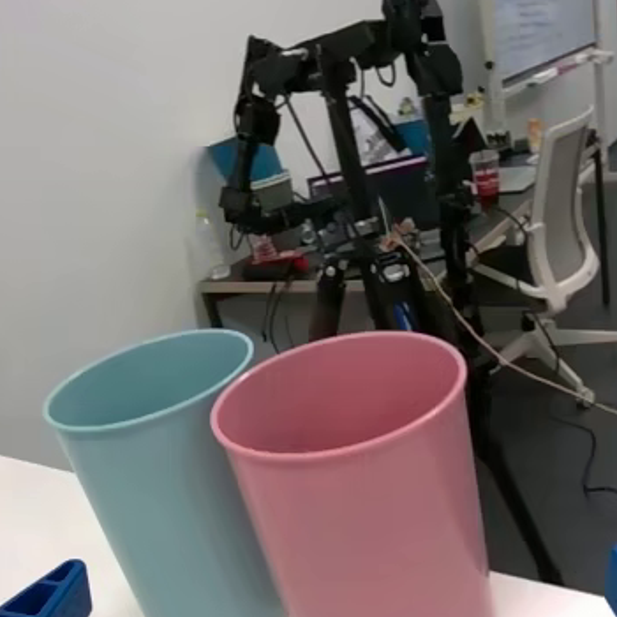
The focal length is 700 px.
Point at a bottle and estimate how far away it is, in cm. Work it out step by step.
Location: (208, 252)
Edge pixels: (195, 218), (216, 278)
Apparent span = sqrt((216 - 195)**2 + (278 - 218)**2) = 64 px
Actual span ~ 18.8 cm
Distance from the camera = focal length * actual span / apparent span = 700 * 18.8 / 64 = 205.6 cm
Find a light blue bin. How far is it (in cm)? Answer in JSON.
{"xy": [140, 439], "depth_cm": 46.9}
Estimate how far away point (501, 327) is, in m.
2.73
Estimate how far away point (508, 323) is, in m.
2.70
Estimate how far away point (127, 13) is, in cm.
182.2
